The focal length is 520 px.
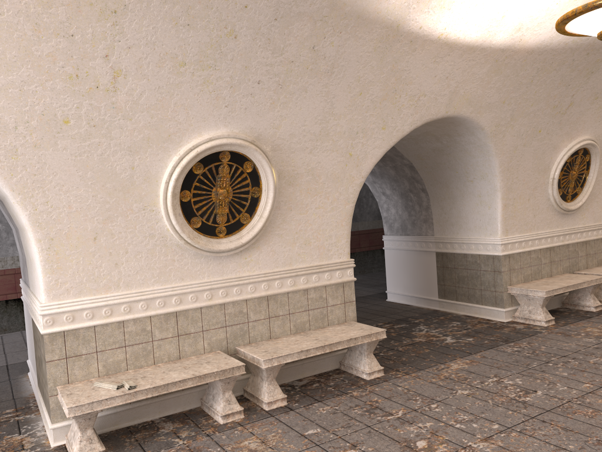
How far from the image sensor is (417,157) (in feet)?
26.8

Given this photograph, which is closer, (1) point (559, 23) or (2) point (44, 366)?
(1) point (559, 23)

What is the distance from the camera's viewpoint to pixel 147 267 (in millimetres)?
4886

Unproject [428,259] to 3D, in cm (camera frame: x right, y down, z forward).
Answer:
(216, 57, 881)

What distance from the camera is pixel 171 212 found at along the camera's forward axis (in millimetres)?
4825

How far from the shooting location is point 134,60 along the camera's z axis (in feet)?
13.4

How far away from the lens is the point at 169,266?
4996mm

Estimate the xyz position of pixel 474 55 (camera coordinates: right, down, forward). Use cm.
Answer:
(191, -187, 572)

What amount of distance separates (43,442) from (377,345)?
3.99m

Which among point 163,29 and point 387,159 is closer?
point 163,29

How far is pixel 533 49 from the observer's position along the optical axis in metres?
6.04

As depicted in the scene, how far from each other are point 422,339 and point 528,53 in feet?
12.4

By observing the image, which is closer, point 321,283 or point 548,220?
point 321,283

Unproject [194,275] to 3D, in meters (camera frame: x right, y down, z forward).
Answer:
(-1.05, 0.49, 5.14)

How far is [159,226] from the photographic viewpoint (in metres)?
4.89

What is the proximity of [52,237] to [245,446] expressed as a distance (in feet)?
7.78

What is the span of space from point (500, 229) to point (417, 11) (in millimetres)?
3859

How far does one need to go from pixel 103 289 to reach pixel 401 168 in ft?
18.1

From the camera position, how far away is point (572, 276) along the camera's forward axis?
8040 mm

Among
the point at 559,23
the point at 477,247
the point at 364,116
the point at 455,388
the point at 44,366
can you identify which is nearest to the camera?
the point at 559,23

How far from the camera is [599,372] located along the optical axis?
5.28 m

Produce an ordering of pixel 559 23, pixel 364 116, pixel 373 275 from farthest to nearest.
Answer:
pixel 373 275 → pixel 364 116 → pixel 559 23

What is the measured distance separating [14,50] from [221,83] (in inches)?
63.2
